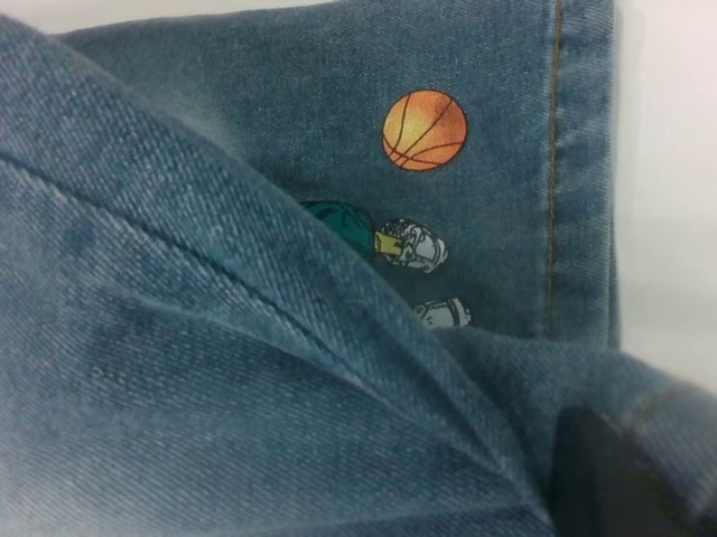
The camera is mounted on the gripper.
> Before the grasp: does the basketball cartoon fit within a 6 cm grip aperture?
yes
